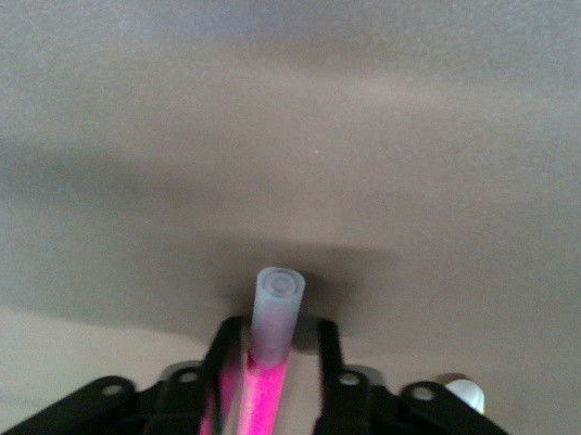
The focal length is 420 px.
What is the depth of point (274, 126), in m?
0.111
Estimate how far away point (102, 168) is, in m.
0.122
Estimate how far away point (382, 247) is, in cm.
13.2
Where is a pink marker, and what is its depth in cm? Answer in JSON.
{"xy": [279, 285], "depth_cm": 13.6}
